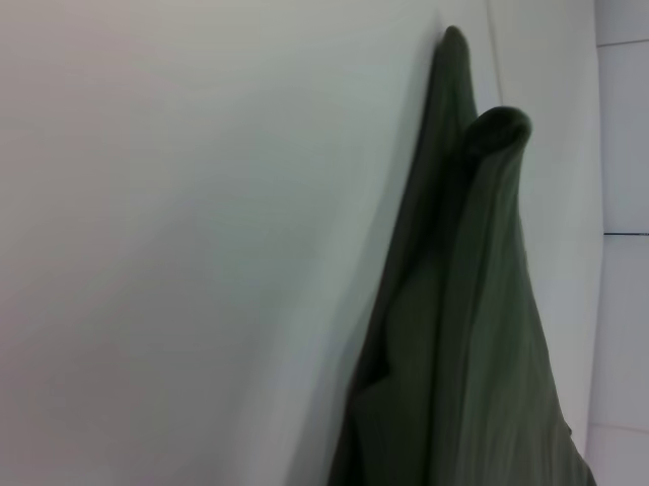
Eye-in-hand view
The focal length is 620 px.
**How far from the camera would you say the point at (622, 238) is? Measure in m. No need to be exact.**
Around 1.14m.

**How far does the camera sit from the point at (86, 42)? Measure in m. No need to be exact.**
I'd say 0.10m.

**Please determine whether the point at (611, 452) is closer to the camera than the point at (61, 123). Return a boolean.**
false

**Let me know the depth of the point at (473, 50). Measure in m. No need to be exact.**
I'd estimate 0.31m.

